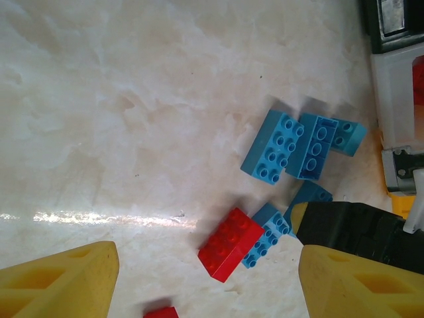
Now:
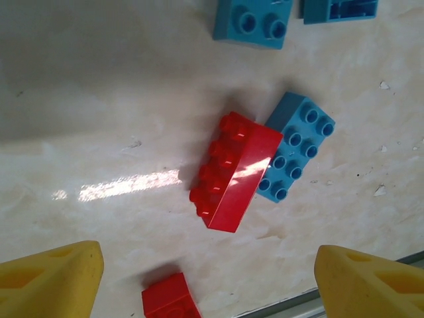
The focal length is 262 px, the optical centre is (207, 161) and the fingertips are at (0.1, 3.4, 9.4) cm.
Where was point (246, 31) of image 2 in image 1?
[261, 176]
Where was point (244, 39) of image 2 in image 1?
[259, 178]
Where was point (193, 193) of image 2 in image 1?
[202, 252]
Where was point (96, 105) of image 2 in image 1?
[170, 189]
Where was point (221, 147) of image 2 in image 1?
[229, 228]
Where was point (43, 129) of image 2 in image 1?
[137, 196]
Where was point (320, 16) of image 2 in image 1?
[294, 174]
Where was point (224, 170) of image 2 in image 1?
[229, 243]
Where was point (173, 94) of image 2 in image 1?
[210, 192]
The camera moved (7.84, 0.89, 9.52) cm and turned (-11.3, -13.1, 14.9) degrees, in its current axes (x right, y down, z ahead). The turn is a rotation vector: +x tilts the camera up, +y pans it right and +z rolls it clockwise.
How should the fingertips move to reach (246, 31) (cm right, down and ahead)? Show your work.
In image 1: (261, 176)
Lens distortion: small
Corrected for the turn = (261, 176) rotated by (11.3, 13.1, -14.9) degrees = (324, 99)
Disparity in x = 324 - 246 = 78 px
Pixels from centre = 324 - 207 = 117 px
Depth = (focal length * move right - pixels from centre * move ahead) / disparity = (262 * 7.84 - 117 * 9.52) / 78 = (2054.08 - 1113.84) / 78 = 940.24 / 78 = 12.1 cm
Right of the camera = (x - centre x) * depth / focal length = (246 - 207) * 12.1 / 262 = 1.8 cm
Down from the camera = (y - centre y) * depth / focal length = (31 - 161) * 12.1 / 262 = -6.0 cm
Offset = (right, down, depth) - fingertips = (1.8, -6.0, 12.1) - (0.1, 3.4, 9.4) = (1.7, -9.4, 2.7) cm
Would closing now pinch that exact spot? no
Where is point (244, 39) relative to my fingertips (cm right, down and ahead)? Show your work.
In image 1: (259, 178)
Lens distortion: small
Corrected for the turn = (259, 178) rotated by (11.3, 13.1, -14.9) degrees = (322, 102)
Disparity in x = 322 - 244 = 78 px
Pixels from centre = 322 - 207 = 115 px
Depth = (focal length * move right - pixels from centre * move ahead) / disparity = (262 * 7.84 - 115 * 9.52) / 78 = (2054.08 - 1094.8) / 78 = 959.28 / 78 = 12.3 cm
Right of the camera = (x - centre x) * depth / focal length = (244 - 207) * 12.3 / 262 = 1.7 cm
Down from the camera = (y - centre y) * depth / focal length = (39 - 161) * 12.3 / 262 = -5.7 cm
Offset = (right, down, depth) - fingertips = (1.7, -5.7, 12.3) - (0.1, 3.4, 9.4) = (1.6, -9.1, 2.9) cm
Would closing now pinch that exact spot? no
